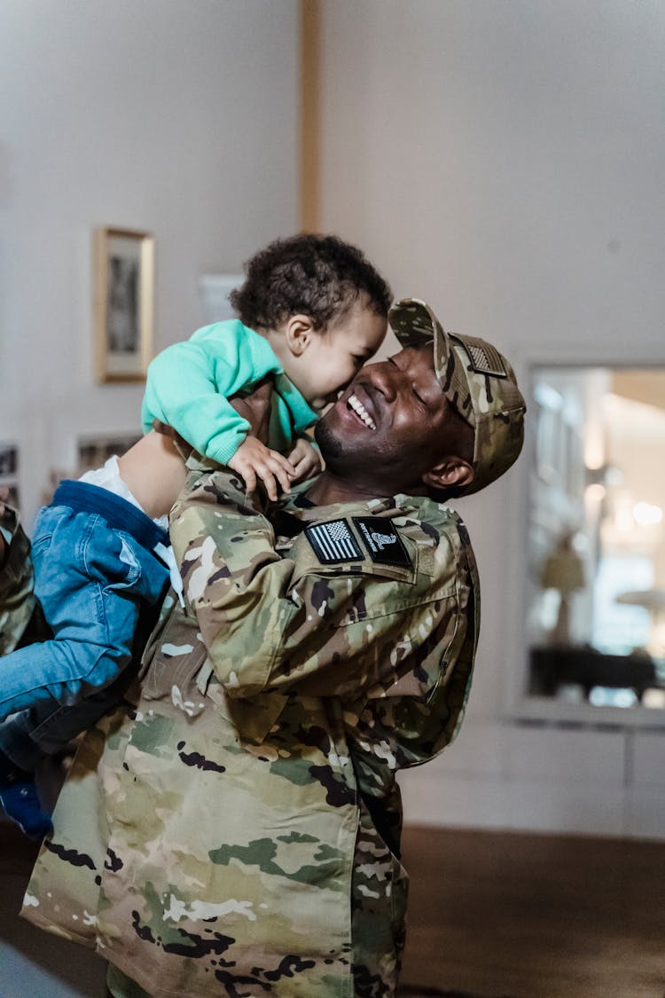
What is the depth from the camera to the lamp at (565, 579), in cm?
639.4
